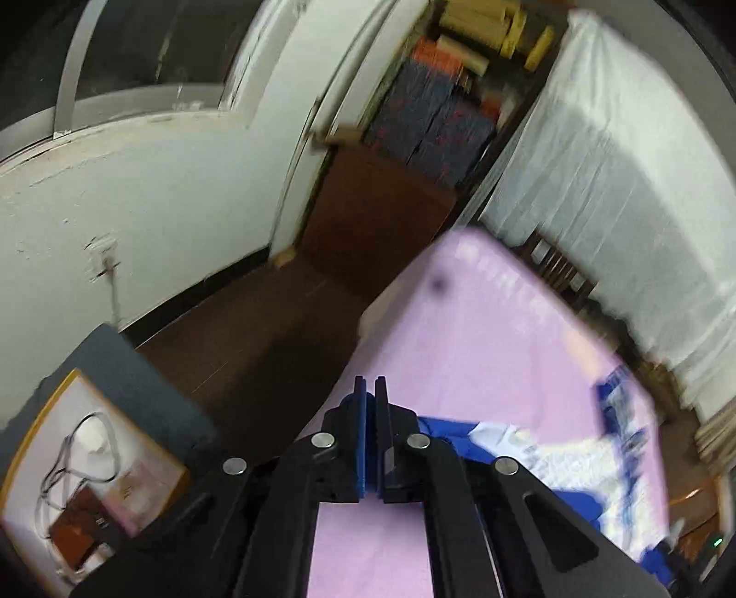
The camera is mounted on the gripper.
[request] Which has the larger distance to the camera, the garment at (552, 456) or the surface at (227, 198)? Answer in a sentence.
[reply] I think the surface at (227, 198).
[request] which one is more distant the surface at (312, 249) or the surface at (332, 356)
Answer in a sentence.
[reply] The surface at (312, 249), it's more distant.
[request] Which of these two is further from the camera: the brown floor at (276, 345), the surface at (429, 264)? Answer in a sentence.
[reply] The brown floor at (276, 345), it's more distant.
[request] the surface at (163, 117) vs the surface at (563, 411), which is further away
Answer in a sentence.
[reply] My answer is the surface at (163, 117).
[request] Distance between the garment at (552, 456) and the brown floor at (276, 345) please
No need to be exact. Tell me briefly.
[reply] Close to 107 centimetres.
